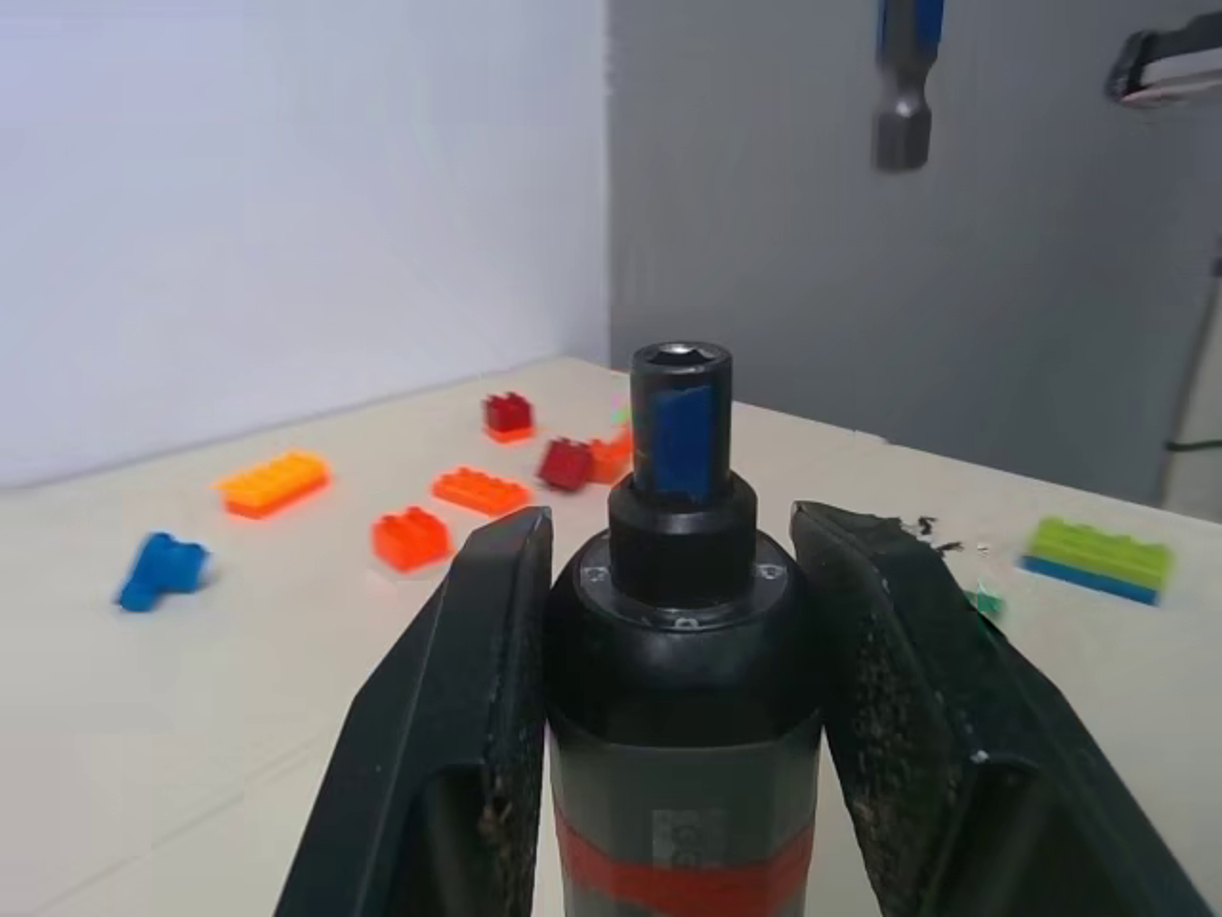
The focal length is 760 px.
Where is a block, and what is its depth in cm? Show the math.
Position in the image: (273, 486)
Edges: (225, 506), (326, 464)
Size in pixels = sqrt((326 - 225)^2 + (506 - 464)^2) = 109 px
Real size ≈ 7.1 cm
Depth = focal length * real size / size in pixels = 760 * 7.1 / 109 = 49.5 cm
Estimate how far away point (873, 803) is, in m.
0.072
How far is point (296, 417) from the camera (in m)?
0.656
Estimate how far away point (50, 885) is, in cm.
23.5
